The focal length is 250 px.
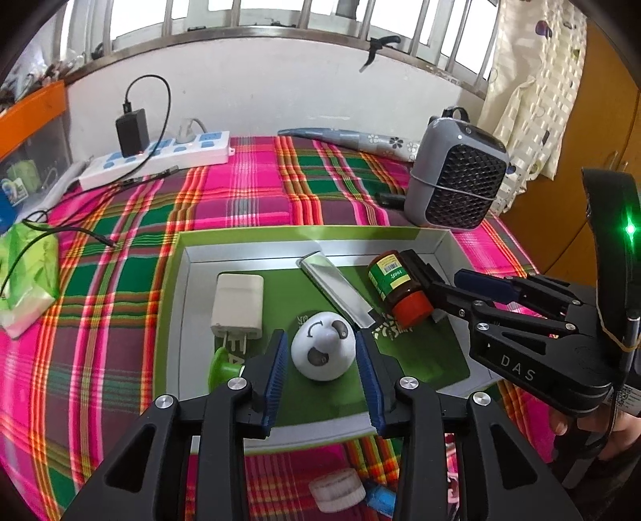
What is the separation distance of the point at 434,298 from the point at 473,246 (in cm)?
16.8

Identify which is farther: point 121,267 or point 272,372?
point 121,267

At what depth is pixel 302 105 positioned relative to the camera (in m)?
0.451

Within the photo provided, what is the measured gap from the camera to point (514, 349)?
0.263 ft

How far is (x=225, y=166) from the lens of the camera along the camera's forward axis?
0.296 metres

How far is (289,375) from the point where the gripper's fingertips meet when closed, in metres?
0.039

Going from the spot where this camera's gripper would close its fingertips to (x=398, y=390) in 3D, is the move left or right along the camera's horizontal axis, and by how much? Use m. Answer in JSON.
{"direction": "right", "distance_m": 0.026}

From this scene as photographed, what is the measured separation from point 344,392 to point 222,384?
0.093 meters

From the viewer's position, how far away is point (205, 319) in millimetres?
159

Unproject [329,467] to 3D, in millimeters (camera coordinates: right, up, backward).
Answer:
(6, -115, -112)

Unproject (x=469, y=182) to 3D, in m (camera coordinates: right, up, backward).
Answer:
(0.159, 0.095, -0.214)

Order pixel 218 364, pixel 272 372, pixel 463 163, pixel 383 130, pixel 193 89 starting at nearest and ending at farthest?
pixel 272 372 < pixel 218 364 < pixel 463 163 < pixel 193 89 < pixel 383 130

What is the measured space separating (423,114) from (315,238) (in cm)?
60.2

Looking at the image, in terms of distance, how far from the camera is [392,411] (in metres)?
0.067

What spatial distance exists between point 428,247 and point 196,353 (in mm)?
225

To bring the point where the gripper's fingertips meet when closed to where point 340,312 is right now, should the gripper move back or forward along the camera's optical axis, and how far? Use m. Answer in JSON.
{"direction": "forward", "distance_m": 0.049}

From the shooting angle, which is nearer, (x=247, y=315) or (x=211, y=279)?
(x=247, y=315)

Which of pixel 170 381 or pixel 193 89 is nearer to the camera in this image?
pixel 170 381

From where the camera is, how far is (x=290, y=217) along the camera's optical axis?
23.8 cm

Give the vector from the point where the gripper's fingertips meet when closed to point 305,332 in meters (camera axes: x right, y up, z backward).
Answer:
(-0.008, -0.001, -0.013)

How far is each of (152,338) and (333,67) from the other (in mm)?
569

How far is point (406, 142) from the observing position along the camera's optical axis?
36.2 cm

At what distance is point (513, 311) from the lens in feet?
0.700

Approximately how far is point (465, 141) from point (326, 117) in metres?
0.405

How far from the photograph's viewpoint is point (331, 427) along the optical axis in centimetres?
12.8

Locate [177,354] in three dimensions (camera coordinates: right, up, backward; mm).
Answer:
(-92, -53, -135)

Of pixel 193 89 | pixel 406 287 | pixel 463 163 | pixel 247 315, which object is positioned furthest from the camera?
pixel 193 89
